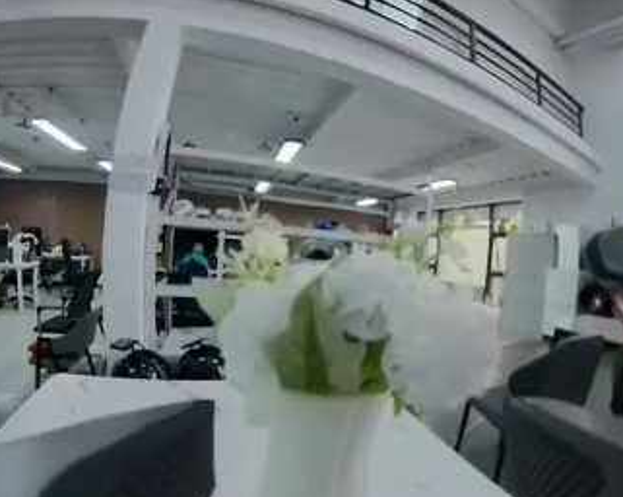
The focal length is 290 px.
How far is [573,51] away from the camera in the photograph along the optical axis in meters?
3.171

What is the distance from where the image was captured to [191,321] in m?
2.437

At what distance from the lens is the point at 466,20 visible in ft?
8.036

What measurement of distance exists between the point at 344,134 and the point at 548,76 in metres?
2.988

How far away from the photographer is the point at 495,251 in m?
5.138

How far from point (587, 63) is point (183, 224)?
6127 millimetres

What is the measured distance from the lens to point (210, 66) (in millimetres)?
2506

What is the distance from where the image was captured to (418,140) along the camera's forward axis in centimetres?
379.4

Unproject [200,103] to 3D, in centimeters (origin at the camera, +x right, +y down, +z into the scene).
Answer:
(-131.9, -167.3, 323.9)

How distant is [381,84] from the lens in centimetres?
209.6

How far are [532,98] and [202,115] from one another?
14.017 ft

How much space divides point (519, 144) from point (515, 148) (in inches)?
4.70

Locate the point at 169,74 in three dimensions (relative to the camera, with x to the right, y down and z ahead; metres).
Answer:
(-0.917, -1.084, 1.674)

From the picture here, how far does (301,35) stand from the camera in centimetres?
182.3

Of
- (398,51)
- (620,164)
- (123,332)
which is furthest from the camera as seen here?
(620,164)

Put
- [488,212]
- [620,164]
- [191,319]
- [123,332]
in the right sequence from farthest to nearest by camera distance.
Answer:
[488,212], [620,164], [191,319], [123,332]

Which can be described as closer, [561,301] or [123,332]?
[123,332]

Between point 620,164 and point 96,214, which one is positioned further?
point 96,214

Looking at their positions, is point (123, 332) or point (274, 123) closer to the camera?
point (123, 332)

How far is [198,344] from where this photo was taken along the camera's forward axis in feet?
5.245

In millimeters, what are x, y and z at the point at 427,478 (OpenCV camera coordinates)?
(150, 321, 317)

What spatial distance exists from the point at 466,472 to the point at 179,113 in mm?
4228

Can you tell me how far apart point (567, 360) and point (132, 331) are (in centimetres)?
213.2
